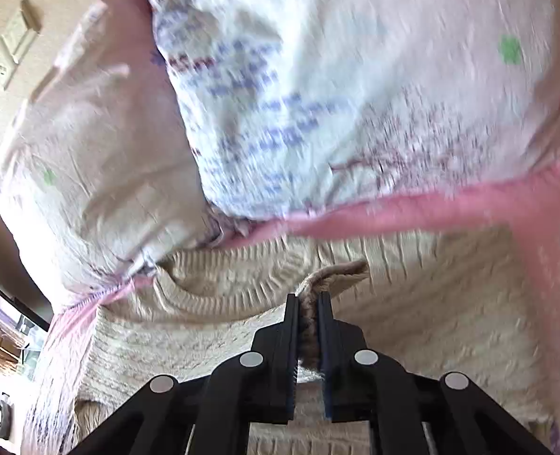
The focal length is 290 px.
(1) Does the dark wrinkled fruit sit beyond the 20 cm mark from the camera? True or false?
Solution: No dark wrinkled fruit visible
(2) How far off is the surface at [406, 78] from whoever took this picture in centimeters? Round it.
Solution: 17
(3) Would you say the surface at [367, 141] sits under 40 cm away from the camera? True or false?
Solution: True
